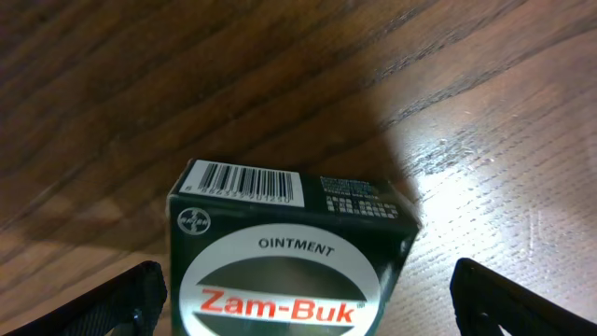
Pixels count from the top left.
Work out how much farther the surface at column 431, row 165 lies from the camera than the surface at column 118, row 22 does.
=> About 0.9 in
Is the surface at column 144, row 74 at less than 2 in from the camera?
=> No
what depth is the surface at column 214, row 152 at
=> About 3.7 in
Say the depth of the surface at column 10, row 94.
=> About 3.3 in
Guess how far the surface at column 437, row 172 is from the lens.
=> About 4.1 in
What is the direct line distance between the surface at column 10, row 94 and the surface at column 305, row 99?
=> About 3.3 in
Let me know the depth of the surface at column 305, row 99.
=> About 3.5 in
